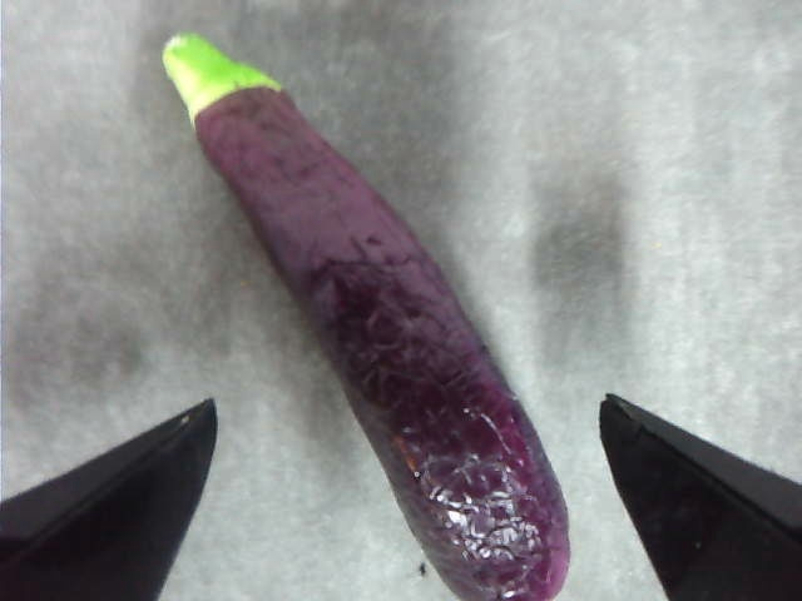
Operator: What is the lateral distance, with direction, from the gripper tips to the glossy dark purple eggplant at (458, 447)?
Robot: right: 12mm
